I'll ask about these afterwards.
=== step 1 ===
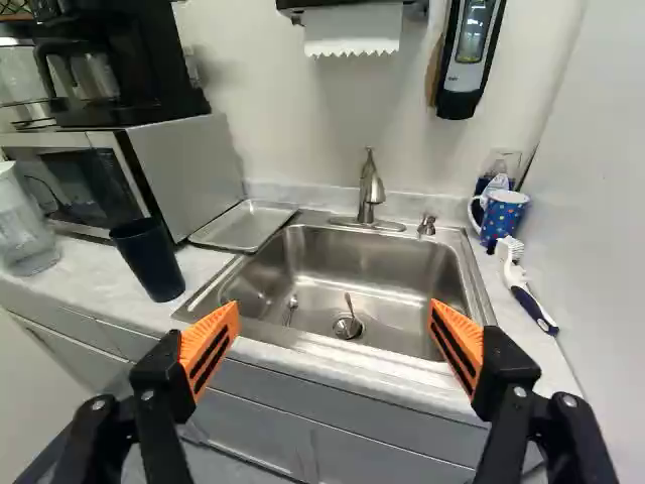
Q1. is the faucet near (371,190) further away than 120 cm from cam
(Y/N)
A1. N

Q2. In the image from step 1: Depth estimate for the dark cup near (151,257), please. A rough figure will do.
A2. Roughly 46 cm

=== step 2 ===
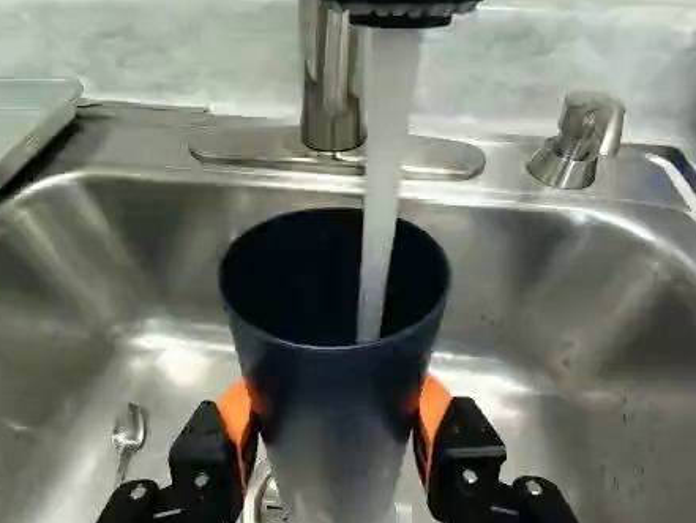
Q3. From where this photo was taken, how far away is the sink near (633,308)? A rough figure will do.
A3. Roughly 29 cm

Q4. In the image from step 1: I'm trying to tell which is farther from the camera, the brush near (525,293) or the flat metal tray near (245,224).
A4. The flat metal tray

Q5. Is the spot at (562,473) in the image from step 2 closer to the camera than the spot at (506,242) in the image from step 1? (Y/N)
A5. Y

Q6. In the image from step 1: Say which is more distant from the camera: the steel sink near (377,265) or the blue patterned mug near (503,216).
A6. The steel sink

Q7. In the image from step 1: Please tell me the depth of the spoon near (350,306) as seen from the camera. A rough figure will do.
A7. Roughly 78 cm

